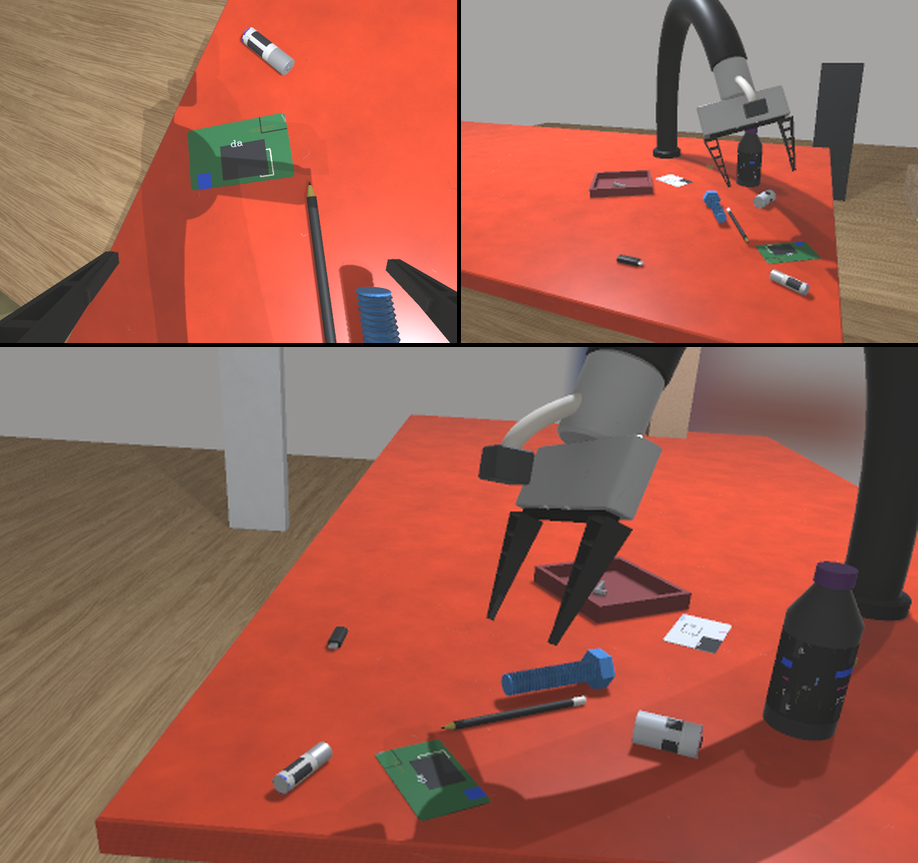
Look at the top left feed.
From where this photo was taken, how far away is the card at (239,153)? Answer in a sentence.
It's about 0.211m away.
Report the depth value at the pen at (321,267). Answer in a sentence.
That's 0.174m.
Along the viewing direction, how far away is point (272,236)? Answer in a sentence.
Its depth is about 0.193m.
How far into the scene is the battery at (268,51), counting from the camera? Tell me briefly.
Close to 0.210m.
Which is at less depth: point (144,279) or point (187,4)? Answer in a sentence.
Point (144,279) is closest.
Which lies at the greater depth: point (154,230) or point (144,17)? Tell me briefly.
point (144,17)
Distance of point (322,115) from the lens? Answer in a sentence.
That's 0.202m.
